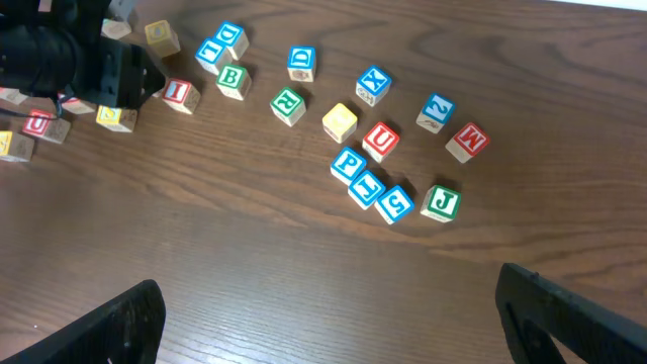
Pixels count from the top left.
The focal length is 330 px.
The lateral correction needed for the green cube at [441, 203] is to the right.
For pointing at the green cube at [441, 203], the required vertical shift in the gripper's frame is down.
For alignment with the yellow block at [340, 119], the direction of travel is right.
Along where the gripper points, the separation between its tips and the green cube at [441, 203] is 23.5 centimeters.
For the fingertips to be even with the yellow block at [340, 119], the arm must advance 30.0 centimeters.
